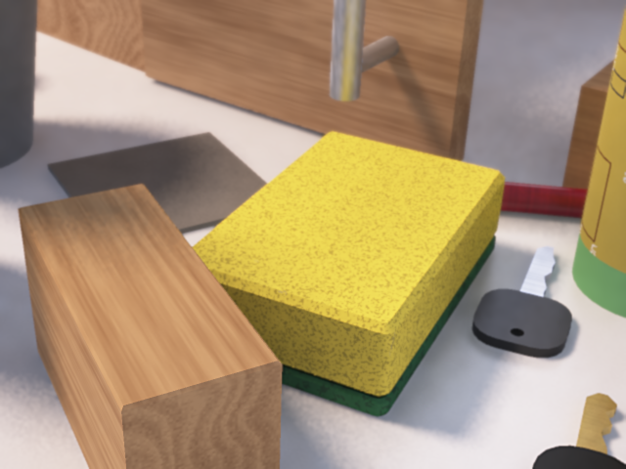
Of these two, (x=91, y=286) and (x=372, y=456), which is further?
(x=372, y=456)

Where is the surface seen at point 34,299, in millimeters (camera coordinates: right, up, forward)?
(-73, -17, 249)

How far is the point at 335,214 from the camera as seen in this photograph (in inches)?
11.00

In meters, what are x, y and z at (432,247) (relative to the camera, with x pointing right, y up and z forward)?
(0.033, -0.004, 0.265)

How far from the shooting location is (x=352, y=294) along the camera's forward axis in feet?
0.80

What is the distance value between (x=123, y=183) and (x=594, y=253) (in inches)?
6.58

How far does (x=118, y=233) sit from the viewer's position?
232 mm

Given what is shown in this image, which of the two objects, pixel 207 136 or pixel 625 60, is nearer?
pixel 625 60

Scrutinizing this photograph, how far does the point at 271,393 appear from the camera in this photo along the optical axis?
0.638ft

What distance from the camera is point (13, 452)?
0.761 ft

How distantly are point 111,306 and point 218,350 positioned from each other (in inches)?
1.11

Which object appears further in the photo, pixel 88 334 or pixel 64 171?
pixel 64 171

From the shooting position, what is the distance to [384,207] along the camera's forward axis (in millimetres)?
284

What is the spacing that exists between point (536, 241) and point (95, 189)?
0.16 meters

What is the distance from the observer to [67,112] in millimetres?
407

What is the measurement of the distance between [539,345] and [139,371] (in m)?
0.13

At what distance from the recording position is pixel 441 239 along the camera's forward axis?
0.882 feet

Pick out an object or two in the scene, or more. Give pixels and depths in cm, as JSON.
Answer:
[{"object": "tile", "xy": [171, 175], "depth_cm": 35.6}, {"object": "key", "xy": [525, 315], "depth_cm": 28.4}]
